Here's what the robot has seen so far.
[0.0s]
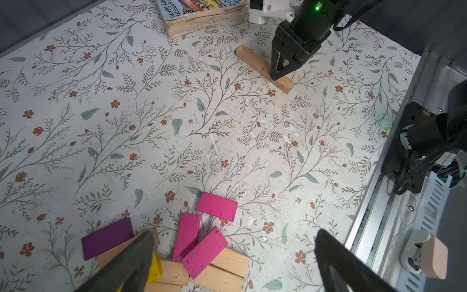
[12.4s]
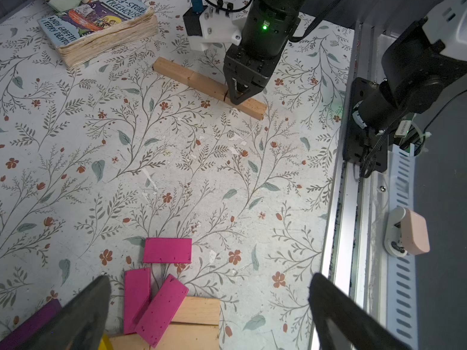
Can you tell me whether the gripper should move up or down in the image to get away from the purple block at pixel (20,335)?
Up
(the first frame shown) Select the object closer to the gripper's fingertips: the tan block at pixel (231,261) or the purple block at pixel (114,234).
The tan block
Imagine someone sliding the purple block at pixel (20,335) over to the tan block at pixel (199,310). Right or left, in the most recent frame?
Right
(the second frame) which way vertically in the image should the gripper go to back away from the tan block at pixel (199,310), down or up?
Up
